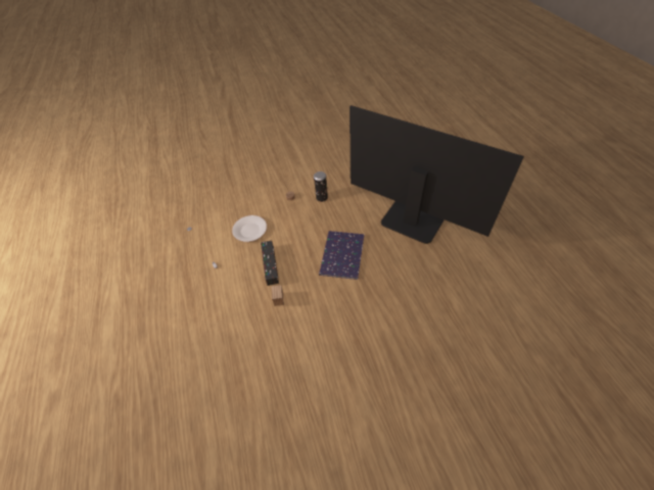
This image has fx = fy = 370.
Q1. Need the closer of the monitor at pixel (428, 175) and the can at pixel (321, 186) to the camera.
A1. The monitor.

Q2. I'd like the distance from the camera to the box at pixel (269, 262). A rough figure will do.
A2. 5 ft.

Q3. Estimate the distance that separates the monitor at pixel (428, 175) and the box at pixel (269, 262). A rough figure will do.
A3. 2 ft.

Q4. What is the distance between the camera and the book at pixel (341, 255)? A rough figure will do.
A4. 5 ft.

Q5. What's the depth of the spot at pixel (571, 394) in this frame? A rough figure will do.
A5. 4 ft.

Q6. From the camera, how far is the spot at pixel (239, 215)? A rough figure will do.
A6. 5 ft.

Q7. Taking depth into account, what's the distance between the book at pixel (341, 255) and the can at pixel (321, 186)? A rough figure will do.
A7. 1 ft.

